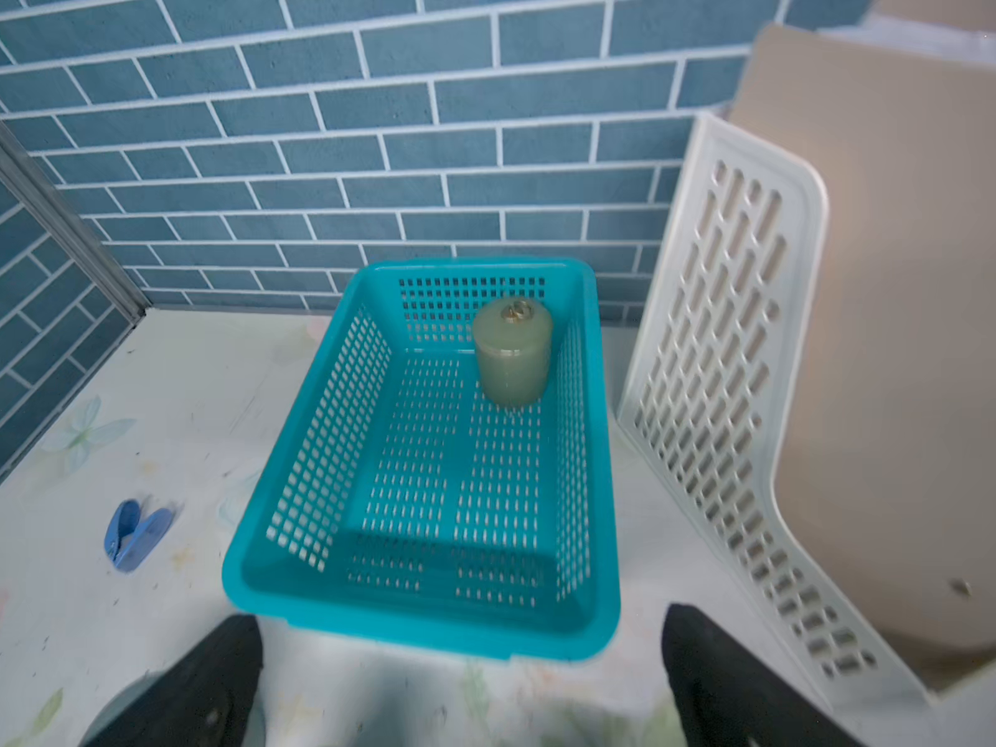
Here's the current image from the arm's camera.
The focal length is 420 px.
What's the camera depth reading for the teal basket seen at (425, 527) (mm)? Reply in plain English.
Answer:
Depth: 407 mm.
Teleop here, how wide is the teal basket seen at (425, 527) so I can set the jaws (mm)? Reply in plain English.
Answer:
About 267 mm, judging by the image.
